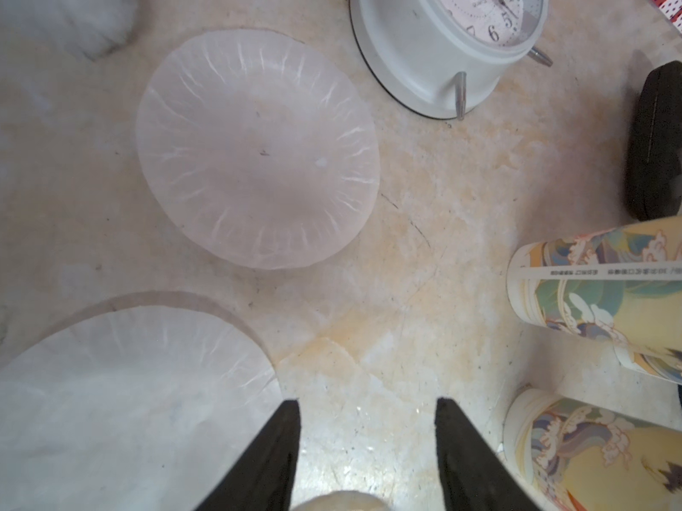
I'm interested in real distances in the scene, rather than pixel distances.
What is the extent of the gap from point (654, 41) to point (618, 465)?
0.431 meters

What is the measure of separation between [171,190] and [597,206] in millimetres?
337

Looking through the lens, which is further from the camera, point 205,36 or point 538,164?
point 538,164

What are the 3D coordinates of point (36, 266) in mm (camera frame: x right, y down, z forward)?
(-124, 4, 130)

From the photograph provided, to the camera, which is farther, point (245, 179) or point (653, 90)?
point (653, 90)

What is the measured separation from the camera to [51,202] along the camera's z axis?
0.132m

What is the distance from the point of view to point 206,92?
14.9 cm

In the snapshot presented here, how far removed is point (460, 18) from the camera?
0.502 ft

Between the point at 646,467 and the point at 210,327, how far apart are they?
0.226 metres

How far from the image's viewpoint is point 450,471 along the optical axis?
78mm

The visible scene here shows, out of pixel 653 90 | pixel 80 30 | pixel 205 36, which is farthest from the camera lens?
pixel 653 90

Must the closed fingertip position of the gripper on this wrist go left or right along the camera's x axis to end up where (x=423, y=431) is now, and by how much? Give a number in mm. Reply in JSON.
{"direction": "right", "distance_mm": 44}

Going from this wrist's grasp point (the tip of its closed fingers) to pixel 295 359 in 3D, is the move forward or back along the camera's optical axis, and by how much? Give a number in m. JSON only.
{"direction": "forward", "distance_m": 0.064}

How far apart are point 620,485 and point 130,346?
0.798ft

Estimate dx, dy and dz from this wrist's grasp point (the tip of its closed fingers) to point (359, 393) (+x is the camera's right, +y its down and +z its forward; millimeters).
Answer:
(3, 26, 74)

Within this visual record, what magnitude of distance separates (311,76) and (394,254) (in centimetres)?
10.8

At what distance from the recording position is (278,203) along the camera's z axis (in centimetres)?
15.9

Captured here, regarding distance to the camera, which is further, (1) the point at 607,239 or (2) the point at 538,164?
(2) the point at 538,164

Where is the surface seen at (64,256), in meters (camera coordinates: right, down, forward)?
(-0.116, 0.000, 0.133)

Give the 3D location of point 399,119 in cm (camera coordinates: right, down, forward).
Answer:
(3.9, -8.4, 18.6)

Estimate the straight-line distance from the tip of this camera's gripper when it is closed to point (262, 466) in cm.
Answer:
3.8

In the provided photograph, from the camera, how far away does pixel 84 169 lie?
5.35 inches

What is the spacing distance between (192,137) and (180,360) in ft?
0.324

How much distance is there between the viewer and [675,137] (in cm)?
23.9

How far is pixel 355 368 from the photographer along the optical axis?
0.169 meters

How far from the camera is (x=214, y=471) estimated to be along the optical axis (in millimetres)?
144

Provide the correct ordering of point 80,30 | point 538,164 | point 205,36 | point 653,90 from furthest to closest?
point 653,90
point 538,164
point 205,36
point 80,30
